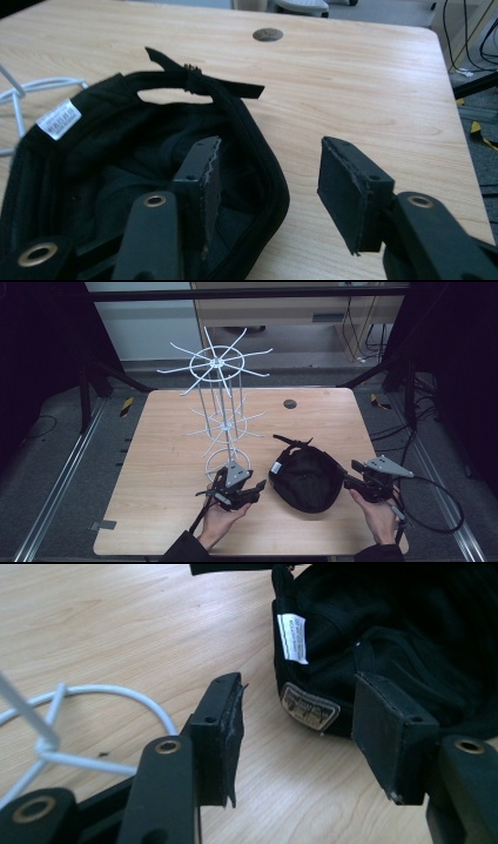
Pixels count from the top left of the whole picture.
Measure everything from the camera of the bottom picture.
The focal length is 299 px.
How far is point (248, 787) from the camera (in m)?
0.180
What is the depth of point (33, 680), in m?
0.221
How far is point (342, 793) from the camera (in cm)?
18.1
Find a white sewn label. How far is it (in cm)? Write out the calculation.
Position in the image: (291, 638)
Edge pixels: (281, 639), (303, 637)
Apparent size = √((303 - 281)² + (639 - 637)²) = 22 px
Physical size ≈ 1.3 cm
Distance from the camera = focal length × physical size / apparent size = 299 × 1.3 / 22 = 17.7 cm
